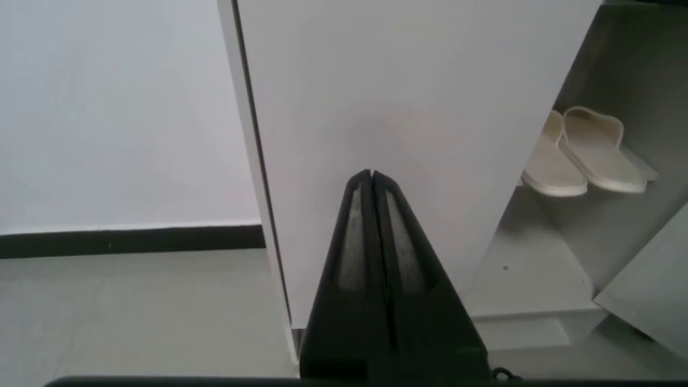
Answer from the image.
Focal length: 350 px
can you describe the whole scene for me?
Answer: a dark gripper points toward a large white panel, with a pale wall and grey floor off to the left. on the right there's an open cabinet with light-coloured slippers inside. a dark baseboard runs along the bottom of the wall.
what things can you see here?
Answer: gripper, cabinet, slippers, wall, floor
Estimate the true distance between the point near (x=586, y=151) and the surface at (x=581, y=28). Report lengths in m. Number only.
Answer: 0.284
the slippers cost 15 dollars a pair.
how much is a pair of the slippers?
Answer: a pair costs 15 dollars.
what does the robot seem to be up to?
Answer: it looks like it's working at an open cabinet, maybe to open or close its door.
